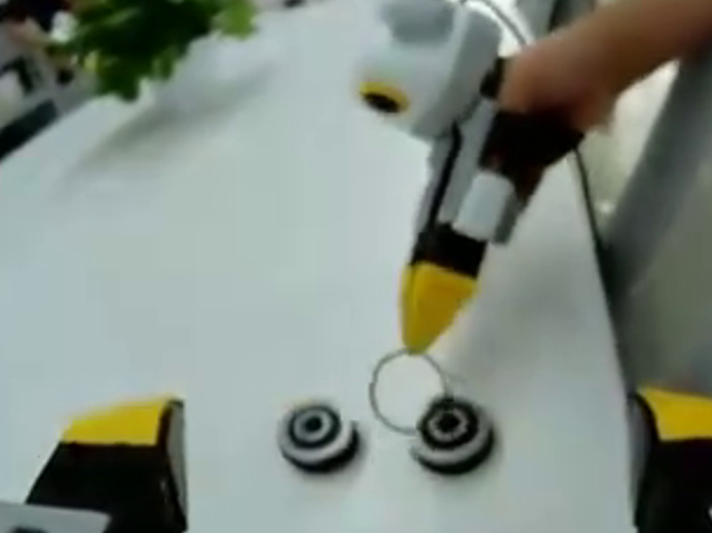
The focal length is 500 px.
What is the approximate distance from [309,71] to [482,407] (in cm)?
77.5

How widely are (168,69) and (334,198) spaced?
46.8cm

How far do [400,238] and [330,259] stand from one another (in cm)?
6.1

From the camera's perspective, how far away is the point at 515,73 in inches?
9.59

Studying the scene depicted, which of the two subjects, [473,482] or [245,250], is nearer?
[473,482]

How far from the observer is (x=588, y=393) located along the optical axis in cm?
25.5

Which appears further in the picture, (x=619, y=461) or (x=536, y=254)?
(x=536, y=254)

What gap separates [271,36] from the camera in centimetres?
129.6

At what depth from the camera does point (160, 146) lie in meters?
0.740

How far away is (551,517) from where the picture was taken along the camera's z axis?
20.8 centimetres

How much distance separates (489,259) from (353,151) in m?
0.259

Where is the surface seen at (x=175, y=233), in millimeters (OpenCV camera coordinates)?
(-191, -29, 506)

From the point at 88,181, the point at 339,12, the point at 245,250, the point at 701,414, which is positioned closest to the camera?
the point at 701,414

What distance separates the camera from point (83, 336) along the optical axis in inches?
15.56

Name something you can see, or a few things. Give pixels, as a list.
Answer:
- ring (384, 395)

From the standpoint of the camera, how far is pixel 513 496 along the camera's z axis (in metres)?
0.223

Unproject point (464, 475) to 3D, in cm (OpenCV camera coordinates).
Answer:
(5.3, 11.0, 24.0)

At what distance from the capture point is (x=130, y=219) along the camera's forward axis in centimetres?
55.6
